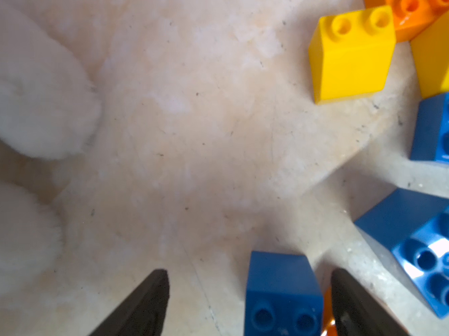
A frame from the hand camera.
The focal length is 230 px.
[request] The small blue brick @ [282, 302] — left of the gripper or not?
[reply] no
